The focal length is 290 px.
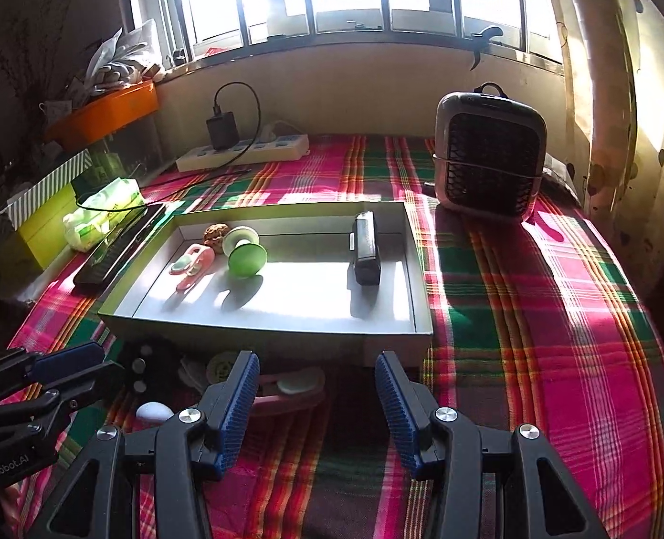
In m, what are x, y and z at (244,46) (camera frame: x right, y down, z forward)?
(-0.170, -0.465, 0.455)

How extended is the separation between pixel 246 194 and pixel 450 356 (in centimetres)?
31.8

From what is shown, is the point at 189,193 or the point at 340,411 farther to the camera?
the point at 189,193

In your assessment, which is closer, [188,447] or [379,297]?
[188,447]

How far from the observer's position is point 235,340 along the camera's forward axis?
16.7 cm

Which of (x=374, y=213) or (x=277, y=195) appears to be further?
(x=277, y=195)

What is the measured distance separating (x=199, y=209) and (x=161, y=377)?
0.865 ft

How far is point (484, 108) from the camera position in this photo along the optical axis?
221 mm

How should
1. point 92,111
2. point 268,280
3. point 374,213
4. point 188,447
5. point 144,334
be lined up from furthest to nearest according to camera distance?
point 92,111
point 374,213
point 268,280
point 144,334
point 188,447

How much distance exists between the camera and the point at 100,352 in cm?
14.6

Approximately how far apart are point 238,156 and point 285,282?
0.329 metres

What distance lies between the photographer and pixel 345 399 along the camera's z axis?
165 millimetres

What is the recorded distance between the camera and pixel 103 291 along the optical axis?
25.9 cm

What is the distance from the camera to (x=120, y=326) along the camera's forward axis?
182mm

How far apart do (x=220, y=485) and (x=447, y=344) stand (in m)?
0.171

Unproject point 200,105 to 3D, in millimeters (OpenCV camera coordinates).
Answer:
(-288, -376, 540)

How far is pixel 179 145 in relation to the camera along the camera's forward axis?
60.4 cm

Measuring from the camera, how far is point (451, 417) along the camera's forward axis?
2.83 inches

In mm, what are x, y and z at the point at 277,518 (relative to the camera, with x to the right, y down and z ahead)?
(-26, 129, 110)

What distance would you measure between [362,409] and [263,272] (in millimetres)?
146

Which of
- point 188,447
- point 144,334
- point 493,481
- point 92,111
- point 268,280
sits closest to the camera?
point 188,447

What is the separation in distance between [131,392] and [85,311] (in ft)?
0.523

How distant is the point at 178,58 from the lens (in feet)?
1.561
